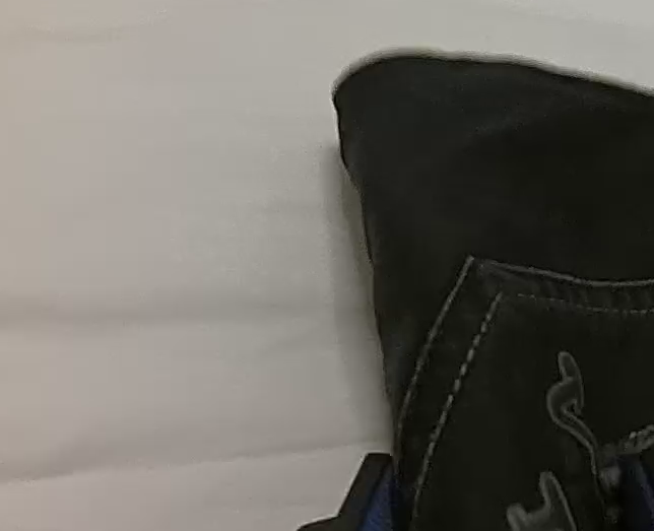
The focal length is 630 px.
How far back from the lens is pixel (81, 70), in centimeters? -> About 22.6 cm from the camera.
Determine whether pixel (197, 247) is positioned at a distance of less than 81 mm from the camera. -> No.
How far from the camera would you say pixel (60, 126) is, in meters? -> The camera is 0.211 m from pixel (60, 126).
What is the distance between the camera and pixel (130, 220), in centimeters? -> Estimated at 18.7 cm.
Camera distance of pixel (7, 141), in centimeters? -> Roughly 20.9 cm.
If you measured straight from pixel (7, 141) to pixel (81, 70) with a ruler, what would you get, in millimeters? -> That's roughly 40 mm.
